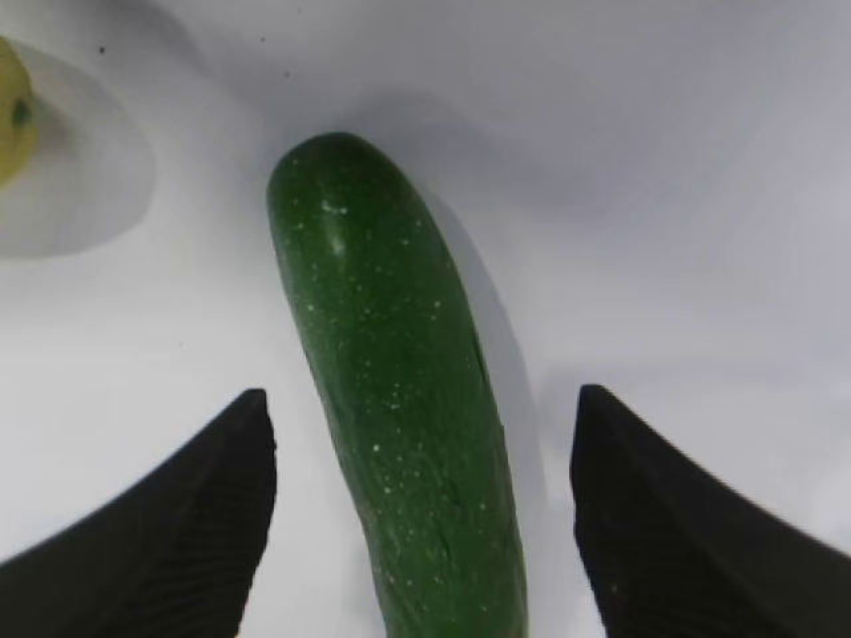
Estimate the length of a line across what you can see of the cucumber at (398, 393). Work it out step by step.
Physical size ≈ 4.0 cm
Edge pixels: (325, 415), (485, 367)
Size in the image = √((485 − 325)² + (415 − 367)²) = 167 px
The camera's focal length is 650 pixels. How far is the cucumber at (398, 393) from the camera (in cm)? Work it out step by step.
Depth = focal length × physical size ÷ size in the image = 650 × 4.0 ÷ 167 = 15.6 cm
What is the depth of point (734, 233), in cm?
20.3
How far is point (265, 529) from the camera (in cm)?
11.0
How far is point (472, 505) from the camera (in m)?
0.153
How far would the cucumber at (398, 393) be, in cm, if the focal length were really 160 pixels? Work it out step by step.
Depth = focal length × physical size ÷ size in the image = 160 × 4.0 ÷ 167 = 3.8 cm
